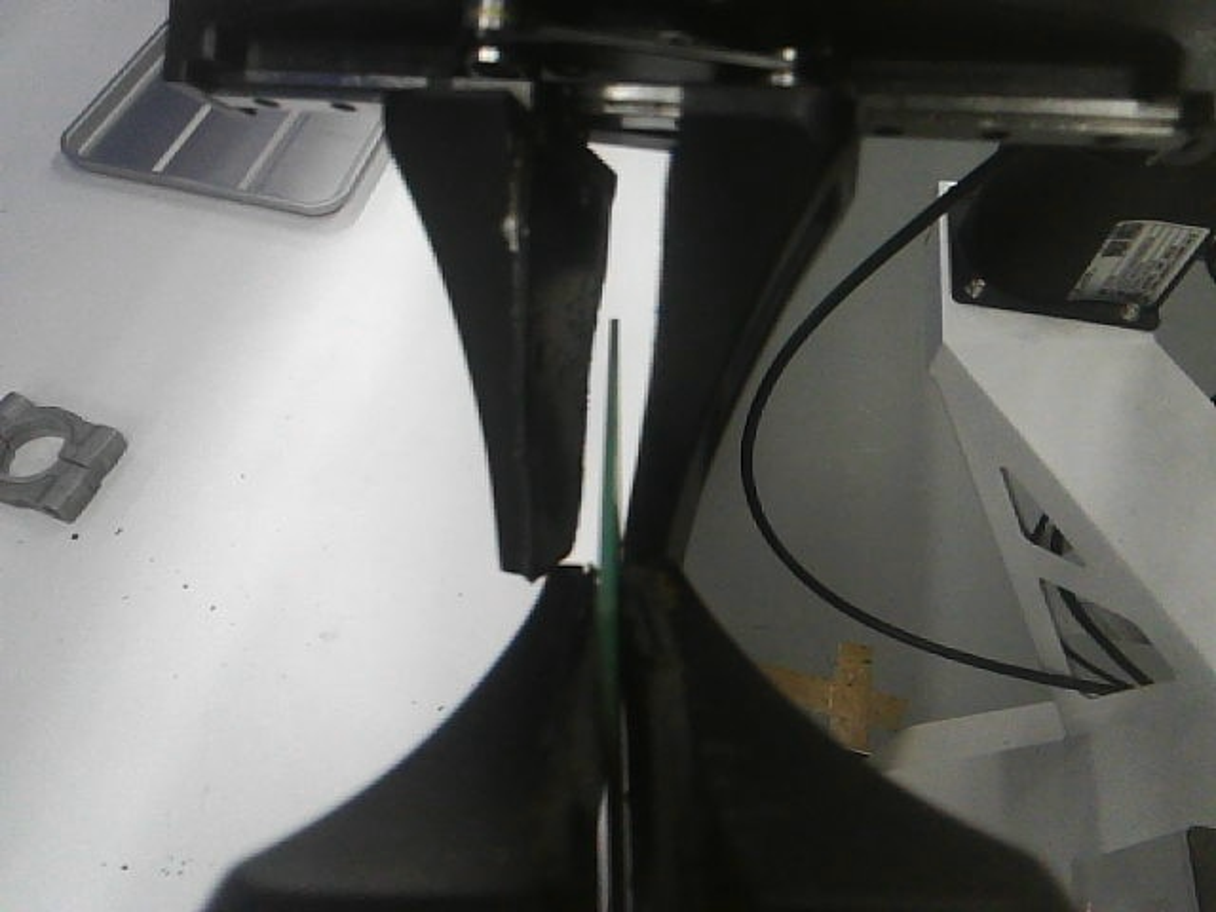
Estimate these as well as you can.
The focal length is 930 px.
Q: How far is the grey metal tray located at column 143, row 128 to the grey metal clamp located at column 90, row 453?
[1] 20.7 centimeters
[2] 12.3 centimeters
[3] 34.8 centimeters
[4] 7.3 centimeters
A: 1
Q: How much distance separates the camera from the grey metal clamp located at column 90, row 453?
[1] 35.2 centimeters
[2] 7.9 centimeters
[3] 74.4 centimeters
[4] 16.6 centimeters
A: 1
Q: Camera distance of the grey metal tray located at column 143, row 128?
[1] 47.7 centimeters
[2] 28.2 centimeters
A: 1
